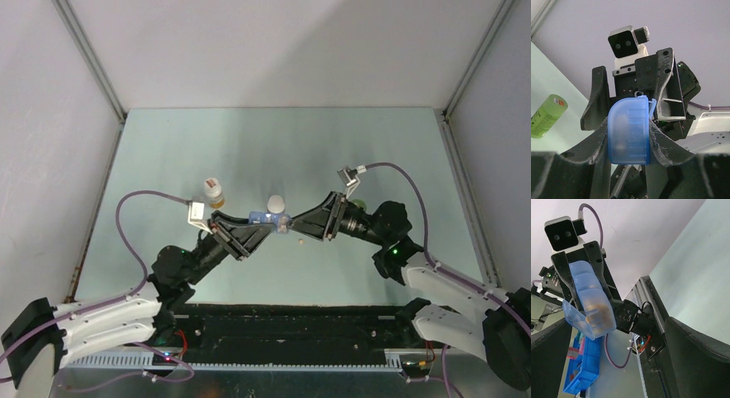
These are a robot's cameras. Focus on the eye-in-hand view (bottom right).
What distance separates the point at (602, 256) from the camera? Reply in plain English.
The range from the camera to the point at (602, 256) is 0.244 m.
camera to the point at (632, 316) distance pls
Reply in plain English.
The camera sees the point at (632, 316) at a depth of 0.500 m.
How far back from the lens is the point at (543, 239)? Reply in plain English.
The point at (543, 239) lies at roughly 0.681 m from the camera.
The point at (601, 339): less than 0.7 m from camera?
no
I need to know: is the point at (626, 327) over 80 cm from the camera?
no
